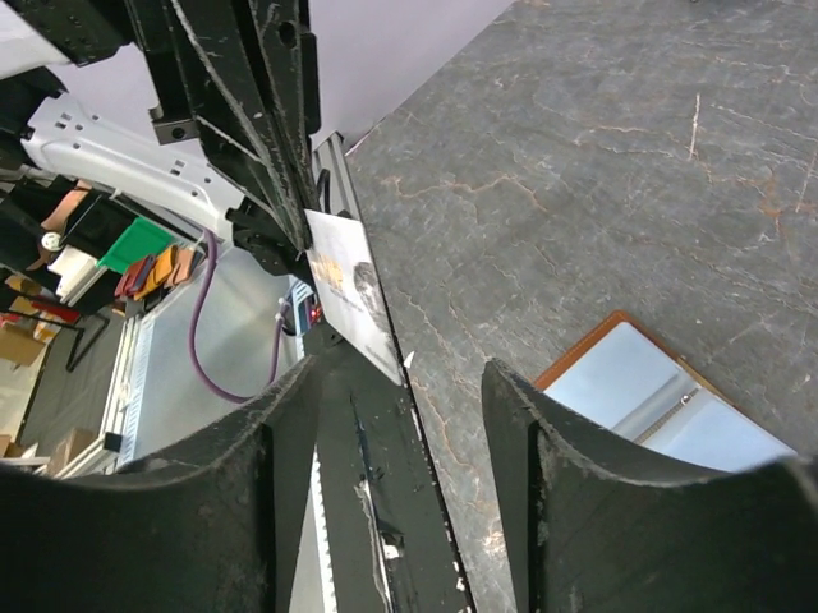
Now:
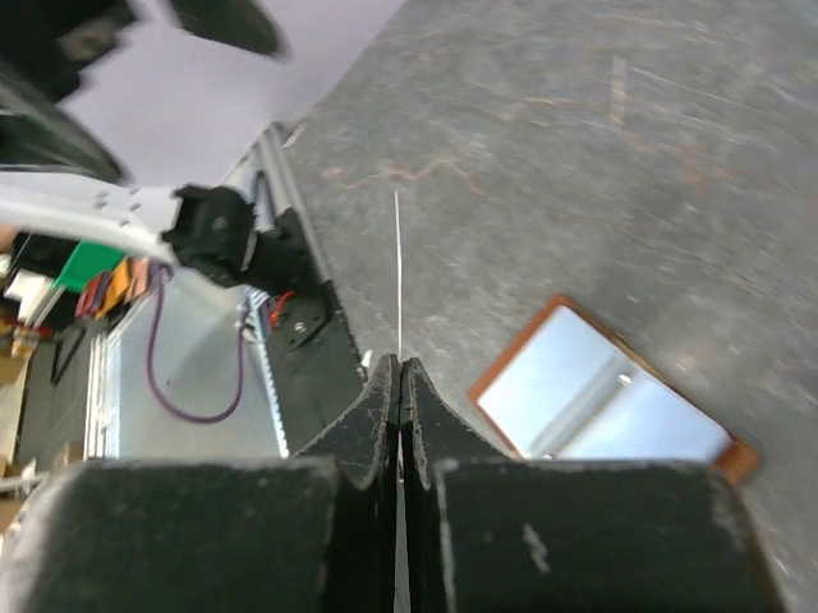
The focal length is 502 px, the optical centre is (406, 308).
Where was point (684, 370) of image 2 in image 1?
[750, 394]
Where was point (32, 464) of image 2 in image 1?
[34, 447]
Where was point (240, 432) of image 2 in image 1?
hidden
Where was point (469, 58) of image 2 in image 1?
[543, 85]
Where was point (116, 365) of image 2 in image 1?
[147, 347]
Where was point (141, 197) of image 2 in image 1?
[211, 173]
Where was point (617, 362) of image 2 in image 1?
[680, 380]
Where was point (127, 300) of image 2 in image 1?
[167, 285]
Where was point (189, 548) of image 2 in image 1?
on the gripper
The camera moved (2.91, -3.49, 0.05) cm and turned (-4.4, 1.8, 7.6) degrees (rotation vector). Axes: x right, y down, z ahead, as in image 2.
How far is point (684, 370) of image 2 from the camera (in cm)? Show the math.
Same point in image 1: (750, 394)
Lens distortion: small
Without the rotation = (750, 394) rotated by (4.4, -1.8, -7.6) degrees = (731, 310)
Parallax in y = 310 - 370 = -60 px
Pixels from centre = 310 - 308 = 2 px
Depth = (focal length * move down - pixels from centre * move ahead) / parallax = (502 * (-3.49) - 2 * 0.05) / (-60) = (-1751.98 - 0.1) / (-60) = -1752.08 / (-60) = 29.2 cm
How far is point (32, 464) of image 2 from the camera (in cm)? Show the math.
Same point in image 1: (34, 447)
Lens distortion: small
Without the rotation = (34, 447) rotated by (4.4, -1.8, -7.6) degrees = (37, 458)
Parallax in y = 458 - 464 = -6 px, too small to triangulate
Depth: about 304.6 cm
